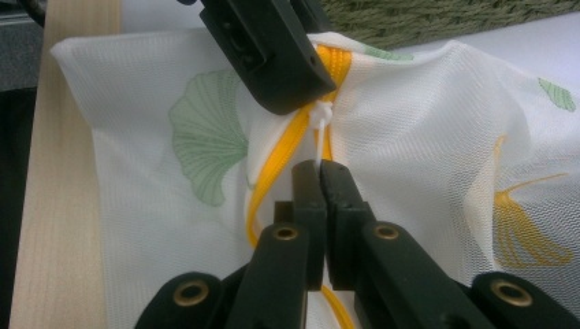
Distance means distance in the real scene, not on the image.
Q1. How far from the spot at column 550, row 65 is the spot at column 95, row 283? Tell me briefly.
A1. Estimated: 12.4 in.

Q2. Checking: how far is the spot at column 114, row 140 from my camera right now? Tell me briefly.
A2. About 6.4 in.

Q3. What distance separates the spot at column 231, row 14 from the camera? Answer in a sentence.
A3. It's roughly 3.0 in from the lens.

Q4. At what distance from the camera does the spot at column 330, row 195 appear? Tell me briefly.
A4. Looks like 3.1 in.

